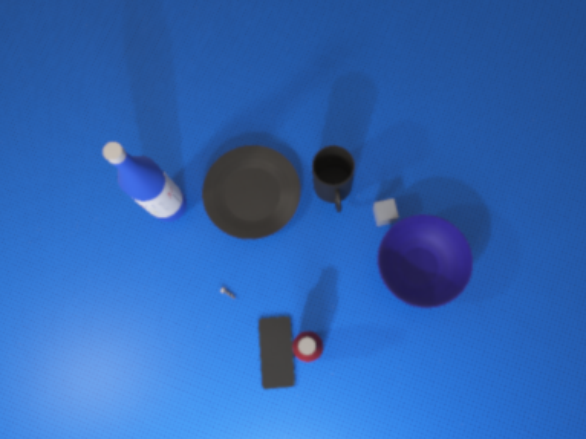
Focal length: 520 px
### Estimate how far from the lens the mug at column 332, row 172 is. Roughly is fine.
113 cm.

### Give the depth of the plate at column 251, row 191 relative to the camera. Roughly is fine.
113 cm.

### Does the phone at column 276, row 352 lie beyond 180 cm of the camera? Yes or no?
No.

